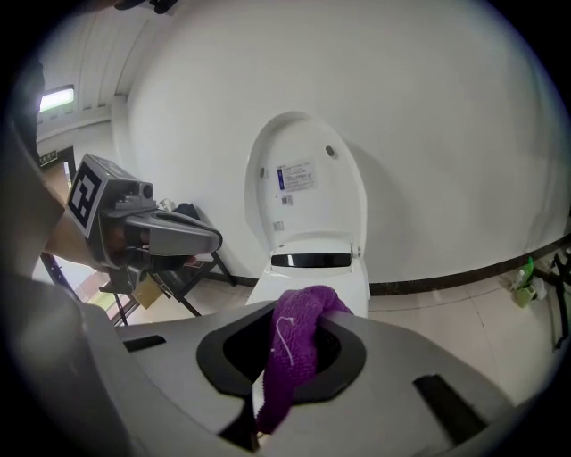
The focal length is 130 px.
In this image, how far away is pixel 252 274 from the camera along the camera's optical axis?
102.8cm

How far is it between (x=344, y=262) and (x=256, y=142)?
0.53 meters

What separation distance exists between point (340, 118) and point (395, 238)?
1.870ft

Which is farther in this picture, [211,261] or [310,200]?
[211,261]

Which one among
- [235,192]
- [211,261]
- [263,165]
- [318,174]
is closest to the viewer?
[318,174]

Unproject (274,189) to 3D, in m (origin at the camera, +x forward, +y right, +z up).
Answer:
(0.516, -0.047, 0.155)

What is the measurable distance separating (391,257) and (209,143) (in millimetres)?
1160

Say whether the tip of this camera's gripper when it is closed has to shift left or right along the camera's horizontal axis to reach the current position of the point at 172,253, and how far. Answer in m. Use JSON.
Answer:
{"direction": "left", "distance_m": 0.122}

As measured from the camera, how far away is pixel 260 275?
1.00 metres

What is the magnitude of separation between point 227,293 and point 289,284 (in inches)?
40.97

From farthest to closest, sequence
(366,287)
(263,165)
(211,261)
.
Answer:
(211,261)
(263,165)
(366,287)

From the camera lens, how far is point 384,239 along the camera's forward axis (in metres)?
0.55

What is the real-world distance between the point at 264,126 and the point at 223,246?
2.887ft

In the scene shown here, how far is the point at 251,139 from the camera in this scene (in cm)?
55.4

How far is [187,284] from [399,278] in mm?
1381

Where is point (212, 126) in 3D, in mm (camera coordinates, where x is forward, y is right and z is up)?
(578, -402, 563)

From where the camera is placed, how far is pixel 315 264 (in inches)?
17.77

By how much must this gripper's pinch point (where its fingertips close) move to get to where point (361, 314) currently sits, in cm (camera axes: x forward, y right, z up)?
(18.4, 20.5, -17.2)

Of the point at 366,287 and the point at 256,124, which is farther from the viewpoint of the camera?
the point at 256,124

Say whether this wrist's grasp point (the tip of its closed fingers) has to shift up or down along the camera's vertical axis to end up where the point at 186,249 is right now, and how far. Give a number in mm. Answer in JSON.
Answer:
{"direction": "up", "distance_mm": 30}

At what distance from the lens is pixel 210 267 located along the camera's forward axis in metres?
1.01

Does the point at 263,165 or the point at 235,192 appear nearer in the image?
the point at 263,165

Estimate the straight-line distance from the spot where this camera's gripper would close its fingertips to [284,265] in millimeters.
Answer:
411

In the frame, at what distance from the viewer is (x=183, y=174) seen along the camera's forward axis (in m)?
0.81

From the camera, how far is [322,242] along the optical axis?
1.633ft

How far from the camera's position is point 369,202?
50.4 cm

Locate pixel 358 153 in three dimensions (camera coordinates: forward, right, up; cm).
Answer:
(44.1, 27.5, 28.7)
